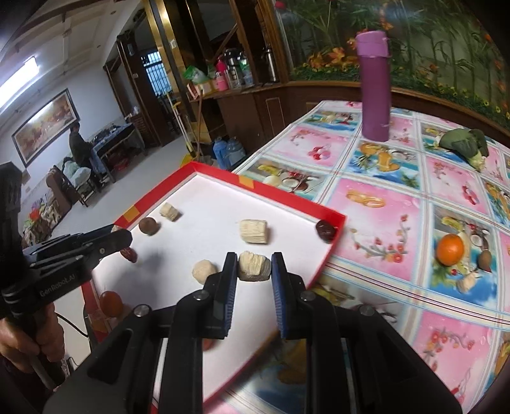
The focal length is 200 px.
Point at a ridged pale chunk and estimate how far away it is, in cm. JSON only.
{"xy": [254, 266], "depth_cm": 11.2}
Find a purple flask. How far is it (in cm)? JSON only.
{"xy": [375, 86], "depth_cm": 25.1}
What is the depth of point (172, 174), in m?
0.302
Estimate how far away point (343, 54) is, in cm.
82.8
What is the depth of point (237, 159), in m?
1.622
